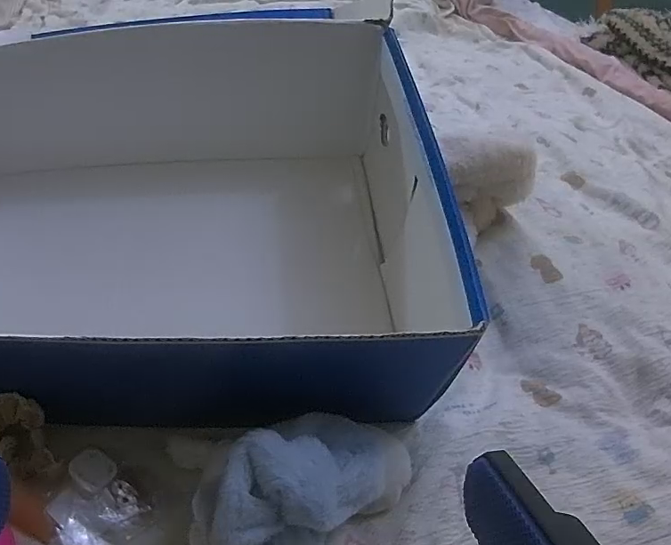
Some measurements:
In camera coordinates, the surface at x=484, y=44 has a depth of 0.943 metres.
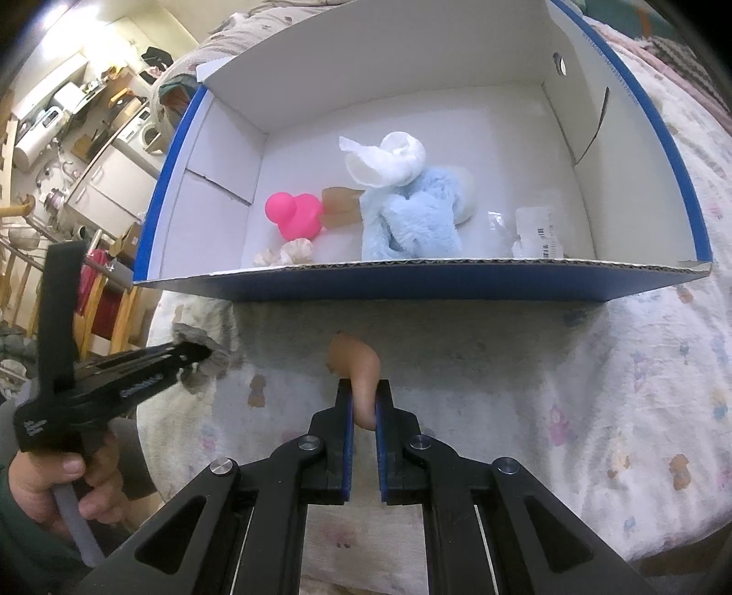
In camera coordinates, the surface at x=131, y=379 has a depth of 0.131 metres.
